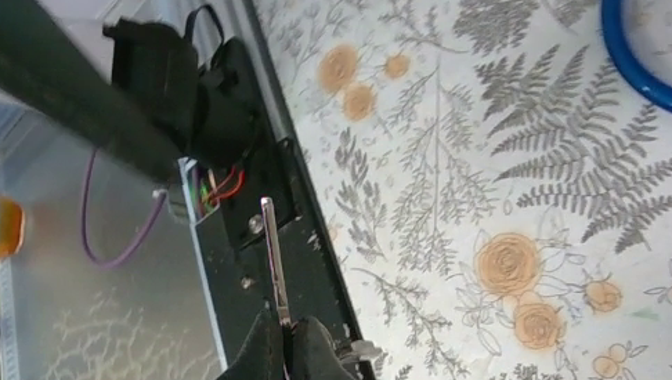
- how far away is point [3, 195] from the camera in this shot
- Around 80.9 centimetres.
- Point [484, 216] vs point [284, 25]: is the first one farther from the camera?
- No.
- delta depth point [404, 289] vs point [636, 329]?
- Around 8.6 centimetres.
- Q: distance between point [484, 216] and point [3, 195]?
- Around 70.0 centimetres.
- Camera-to-point [502, 15] range?
- Around 42.0 centimetres.
- If I'm looking through this camera, how far away is point [574, 32]?
- Around 38.7 centimetres.
